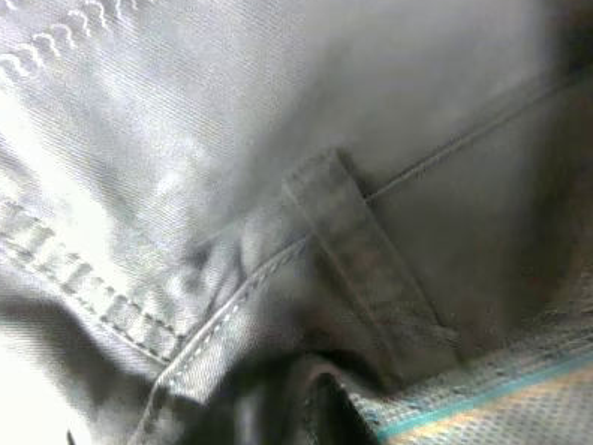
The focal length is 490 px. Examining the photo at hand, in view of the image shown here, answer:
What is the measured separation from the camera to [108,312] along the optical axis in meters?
0.141

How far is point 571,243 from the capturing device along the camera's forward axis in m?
0.127

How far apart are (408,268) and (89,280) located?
92 millimetres

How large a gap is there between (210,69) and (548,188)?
0.300ft

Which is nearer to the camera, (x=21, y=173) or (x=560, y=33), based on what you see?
(x=560, y=33)

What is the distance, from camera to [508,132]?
122 millimetres

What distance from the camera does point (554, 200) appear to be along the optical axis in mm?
125

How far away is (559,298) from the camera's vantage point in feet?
0.429

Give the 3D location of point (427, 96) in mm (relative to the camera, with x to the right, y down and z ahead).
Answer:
(32, -31, 121)

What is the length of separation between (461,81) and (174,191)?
0.080 m

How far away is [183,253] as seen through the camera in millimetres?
139

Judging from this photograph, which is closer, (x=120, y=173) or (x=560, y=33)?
(x=560, y=33)

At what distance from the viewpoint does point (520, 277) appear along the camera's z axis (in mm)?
130

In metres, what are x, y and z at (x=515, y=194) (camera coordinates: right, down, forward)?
(0.055, -0.007, 0.125)

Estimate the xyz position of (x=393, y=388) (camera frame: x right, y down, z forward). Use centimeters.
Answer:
(2.6, 4.5, 13.2)

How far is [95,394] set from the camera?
142mm

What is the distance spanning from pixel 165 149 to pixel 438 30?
7.6 centimetres

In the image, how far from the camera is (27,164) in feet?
0.448

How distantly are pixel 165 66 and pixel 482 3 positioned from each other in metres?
0.080

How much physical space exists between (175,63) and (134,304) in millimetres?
70

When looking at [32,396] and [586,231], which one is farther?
[32,396]
